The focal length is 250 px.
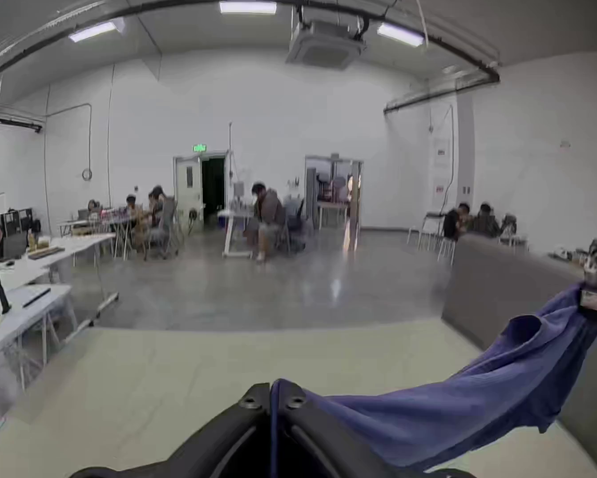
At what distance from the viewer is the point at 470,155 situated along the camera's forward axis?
6.24 meters

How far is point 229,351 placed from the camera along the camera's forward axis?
0.93 metres

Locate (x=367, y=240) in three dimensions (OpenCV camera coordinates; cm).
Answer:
(169.1, 1.3, 609.0)

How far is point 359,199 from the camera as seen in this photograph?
23.719 feet

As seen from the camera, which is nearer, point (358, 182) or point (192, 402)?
point (192, 402)

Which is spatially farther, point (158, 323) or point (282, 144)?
point (282, 144)

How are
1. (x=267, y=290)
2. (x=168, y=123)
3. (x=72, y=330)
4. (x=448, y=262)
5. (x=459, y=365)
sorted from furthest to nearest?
1. (x=168, y=123)
2. (x=448, y=262)
3. (x=267, y=290)
4. (x=72, y=330)
5. (x=459, y=365)

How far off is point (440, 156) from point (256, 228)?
20.476 ft

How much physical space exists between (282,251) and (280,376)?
3900mm

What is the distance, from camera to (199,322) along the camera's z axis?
1999 millimetres

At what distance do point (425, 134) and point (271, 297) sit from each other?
293.71 inches

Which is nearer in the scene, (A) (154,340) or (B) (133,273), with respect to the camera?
(A) (154,340)

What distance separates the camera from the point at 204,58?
5.50m

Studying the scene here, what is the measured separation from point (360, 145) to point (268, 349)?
696.6 centimetres

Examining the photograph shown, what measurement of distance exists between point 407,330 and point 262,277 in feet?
7.69

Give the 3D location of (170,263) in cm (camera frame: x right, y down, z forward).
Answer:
(-202.7, 34.8, 367.3)

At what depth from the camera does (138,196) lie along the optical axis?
5827mm

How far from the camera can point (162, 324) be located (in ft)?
6.19

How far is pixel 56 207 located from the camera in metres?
5.14

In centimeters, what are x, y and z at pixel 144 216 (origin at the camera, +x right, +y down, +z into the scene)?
(-296.5, -52.9, 432.8)

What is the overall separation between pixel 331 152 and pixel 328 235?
2298 mm

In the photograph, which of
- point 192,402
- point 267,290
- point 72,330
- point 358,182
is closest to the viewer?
point 192,402

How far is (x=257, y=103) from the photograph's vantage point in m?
6.10
